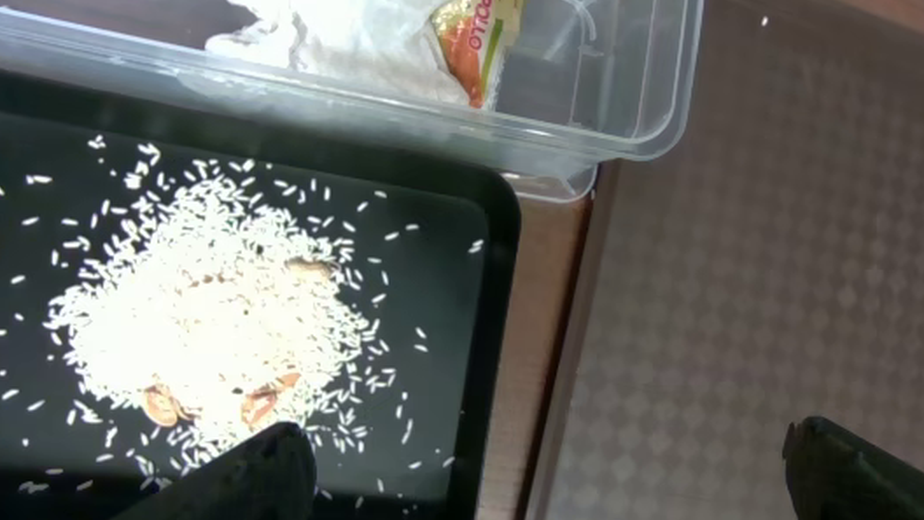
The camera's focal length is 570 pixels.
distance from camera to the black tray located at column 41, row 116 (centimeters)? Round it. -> 26 centimetres.
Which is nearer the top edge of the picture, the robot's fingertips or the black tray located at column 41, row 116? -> The black tray located at column 41, row 116.
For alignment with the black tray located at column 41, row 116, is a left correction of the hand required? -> Yes.
